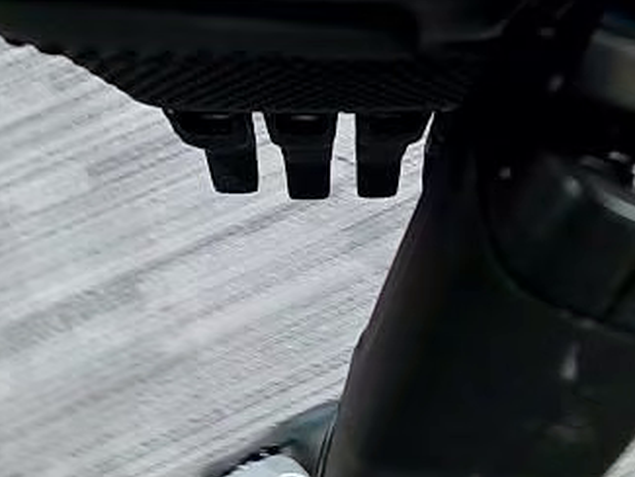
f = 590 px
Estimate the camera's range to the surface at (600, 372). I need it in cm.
6.4
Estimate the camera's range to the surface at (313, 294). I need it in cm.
63.4
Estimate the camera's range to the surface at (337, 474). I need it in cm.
9.0
